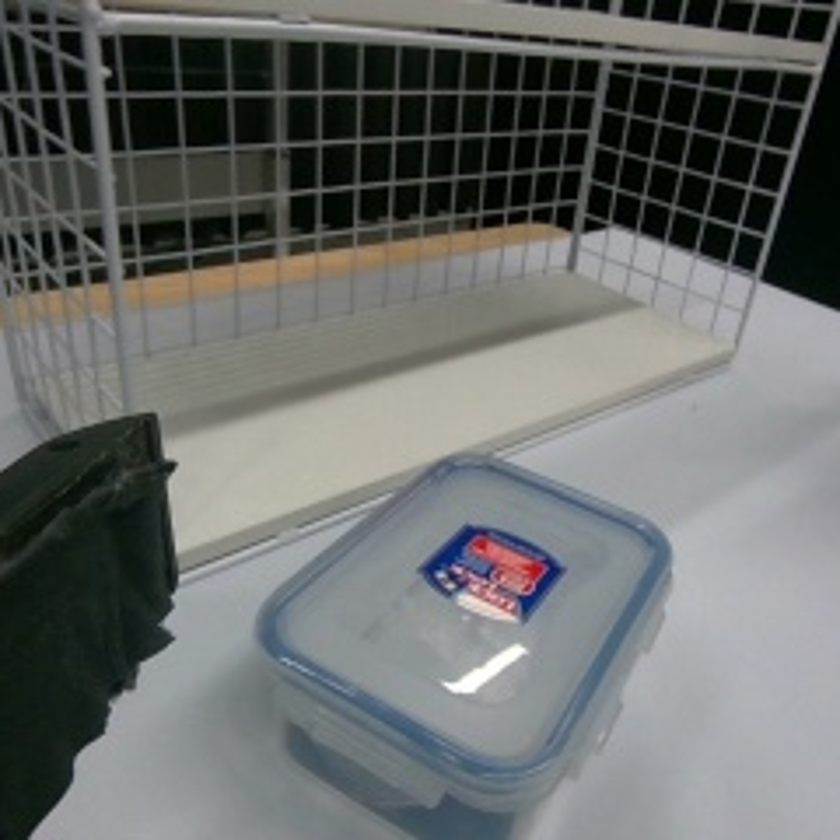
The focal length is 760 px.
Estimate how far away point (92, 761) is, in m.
0.22
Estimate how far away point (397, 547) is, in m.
0.24
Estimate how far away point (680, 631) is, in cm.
29.4
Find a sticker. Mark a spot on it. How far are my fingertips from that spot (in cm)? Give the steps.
Where the fingertips would meet: at (537, 470), depth ≈ 11.4 cm
Sticker: at (491, 565), depth ≈ 23.5 cm
Forward = object depth − fingertip depth = 23.5 − 11.4 = 12.1 cm
Right of the fingertips ≈ -0.4 cm
Down from the fingertips ≈ 3.7 cm
Straight-line distance = √(forward² + right² + down²) = √(12.1² + (-0.4)² + 3.7²) = 12.7 cm
